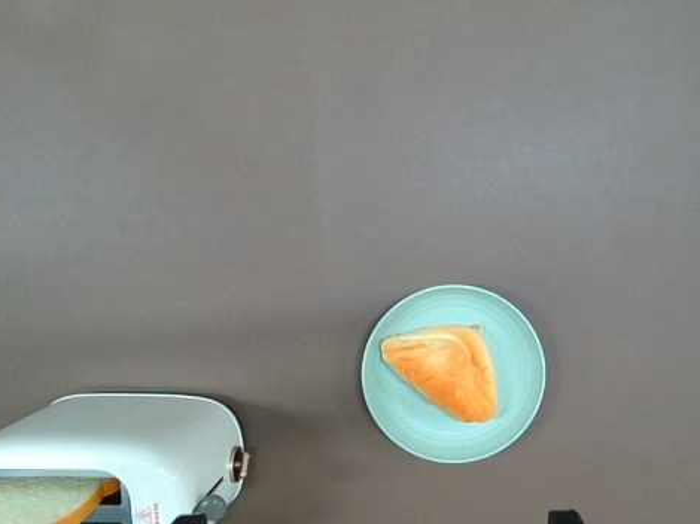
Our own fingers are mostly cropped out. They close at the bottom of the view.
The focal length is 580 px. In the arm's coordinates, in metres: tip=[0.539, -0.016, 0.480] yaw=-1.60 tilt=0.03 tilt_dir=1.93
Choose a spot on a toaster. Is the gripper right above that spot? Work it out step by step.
Toaster: pixel (102, 451)
Going straight down, the gripper lands at: (427, 298)
Gap right in the picture ~ -0.287 m
Gap up in the picture ~ -0.112 m
Picture right, in the arm's axes = (cos(yaw), sin(yaw)) = (cos(-1.60), sin(-1.60)) = (-0.029, -1.000)
Picture up, in the arm's axes = (-sin(yaw), cos(yaw)) = (1.000, -0.029)
Move = gap right * picture right + gap up * picture up = -0.287 * (-0.029, -1.000) + (-0.112) * (1.000, -0.029) = (-0.104, 0.290) m
Target = tip + move = (0.539, -0.016) + (-0.104, 0.290) = (0.435, 0.274) m
Distance to move = sqrt((-0.104)**2 + 0.290**2) = 0.308 m
Lined up (within 0.02 m)? 0.308 >= 0.02, so no
